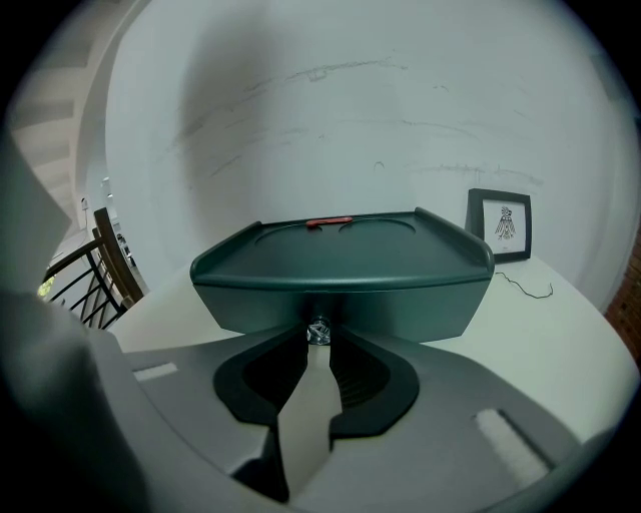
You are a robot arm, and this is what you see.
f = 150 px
Question: From the camera, how far is the surface at (x=358, y=139) (cm)?
Answer: 16.3

Question: What's the camera depth reading for the surface at (x=282, y=214) (cm)?
Answer: 22.6

Question: Out of the surface at (x=418, y=172) and the surface at (x=456, y=240), which one is the farther away?
Answer: surface at (x=418, y=172)

